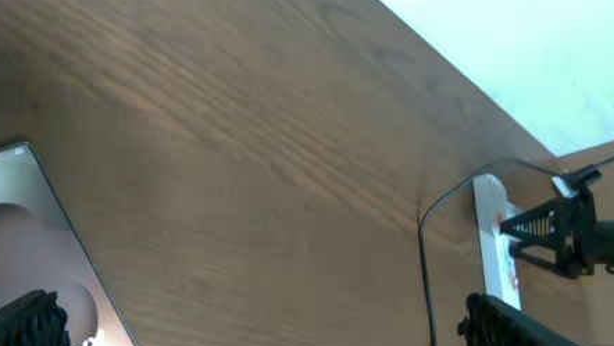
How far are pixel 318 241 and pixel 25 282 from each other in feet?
0.867

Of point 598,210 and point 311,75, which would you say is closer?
point 311,75

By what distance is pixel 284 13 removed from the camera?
0.505m

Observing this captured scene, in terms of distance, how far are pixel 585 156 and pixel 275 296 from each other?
969 mm

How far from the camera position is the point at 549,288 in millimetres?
855

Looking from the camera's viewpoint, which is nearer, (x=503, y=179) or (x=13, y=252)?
(x=13, y=252)

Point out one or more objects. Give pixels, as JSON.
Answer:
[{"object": "socket", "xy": [493, 242]}]

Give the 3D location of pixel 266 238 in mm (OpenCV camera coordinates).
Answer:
(-37, 58, 402)

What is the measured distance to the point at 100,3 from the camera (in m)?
0.340

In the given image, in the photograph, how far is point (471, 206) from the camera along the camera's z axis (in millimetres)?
719

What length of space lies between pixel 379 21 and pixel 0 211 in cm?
56.2

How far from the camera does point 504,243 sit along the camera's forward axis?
0.691 m

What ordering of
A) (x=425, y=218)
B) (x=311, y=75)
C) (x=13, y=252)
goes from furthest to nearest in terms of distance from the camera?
(x=425, y=218)
(x=311, y=75)
(x=13, y=252)

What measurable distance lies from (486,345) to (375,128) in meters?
0.489

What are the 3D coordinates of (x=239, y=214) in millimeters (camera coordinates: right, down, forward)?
(-59, 36, 387)

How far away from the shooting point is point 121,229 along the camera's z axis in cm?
30.8

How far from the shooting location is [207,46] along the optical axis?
0.410 meters

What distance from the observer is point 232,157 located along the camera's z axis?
397mm
